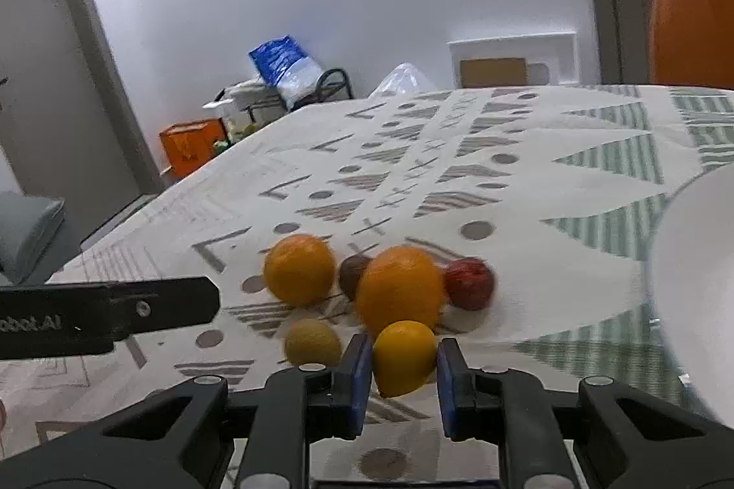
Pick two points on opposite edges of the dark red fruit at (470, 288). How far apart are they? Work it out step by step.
Physical size ≈ 2.4 cm
Edge pixels: (466, 258), (473, 310)
Size in the image = √((473 − 466)² + (310 − 258)²) = 52 px
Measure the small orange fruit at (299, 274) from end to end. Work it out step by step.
Physical size ≈ 3.8 cm
Edge pixels: (299, 234), (299, 306)
Size in the image = 306 − 234 = 72 px
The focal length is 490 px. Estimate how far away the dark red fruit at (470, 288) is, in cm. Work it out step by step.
Depth = focal length × physical size / size in the image = 490 × 2.4 / 52 = 22.6 cm
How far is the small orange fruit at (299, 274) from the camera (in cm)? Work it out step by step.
Depth = focal length × physical size / size in the image = 490 × 3.8 / 72 = 25.9 cm
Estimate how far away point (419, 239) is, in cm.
27.4
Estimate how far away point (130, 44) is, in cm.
230.1
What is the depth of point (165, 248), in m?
0.346
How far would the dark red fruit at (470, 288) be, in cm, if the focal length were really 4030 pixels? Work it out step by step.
Depth = focal length × physical size / size in the image = 4030 × 2.4 / 52 = 186.0 cm
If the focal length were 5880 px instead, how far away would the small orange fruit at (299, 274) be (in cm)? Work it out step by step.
Depth = focal length × physical size / size in the image = 5880 × 3.8 / 72 = 310.3 cm
